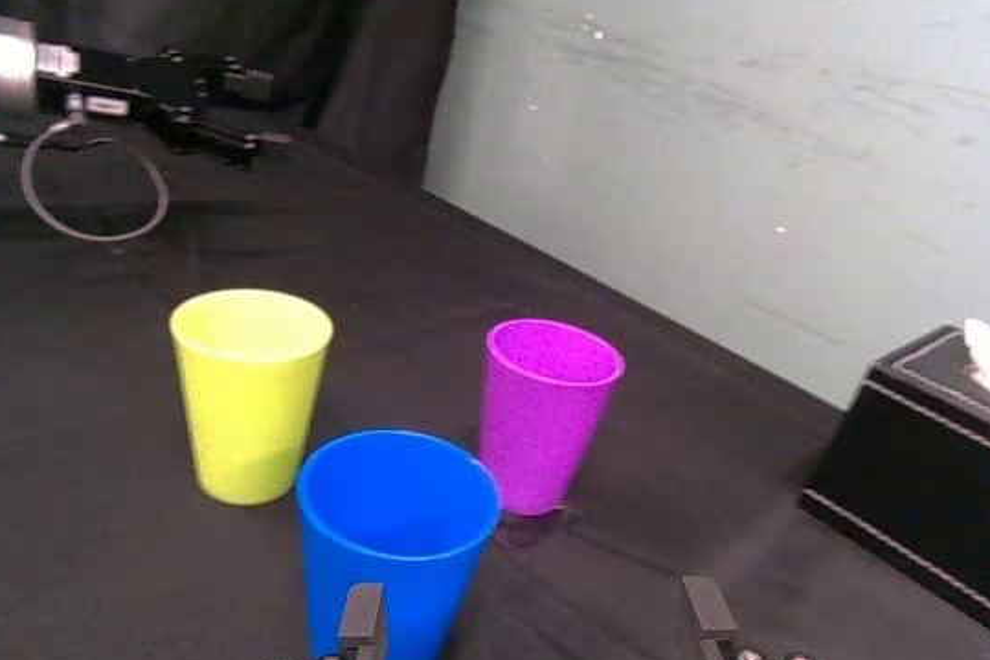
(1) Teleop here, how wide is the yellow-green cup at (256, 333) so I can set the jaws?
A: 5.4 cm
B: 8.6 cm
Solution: A: 5.4 cm
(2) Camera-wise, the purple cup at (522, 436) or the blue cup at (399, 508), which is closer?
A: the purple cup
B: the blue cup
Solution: B: the blue cup
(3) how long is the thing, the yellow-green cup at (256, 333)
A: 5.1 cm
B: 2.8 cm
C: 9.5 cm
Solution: C: 9.5 cm
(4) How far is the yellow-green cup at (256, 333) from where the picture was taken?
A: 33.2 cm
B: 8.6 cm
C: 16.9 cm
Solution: A: 33.2 cm
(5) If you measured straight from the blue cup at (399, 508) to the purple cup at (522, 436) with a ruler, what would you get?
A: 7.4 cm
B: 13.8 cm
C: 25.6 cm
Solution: A: 7.4 cm
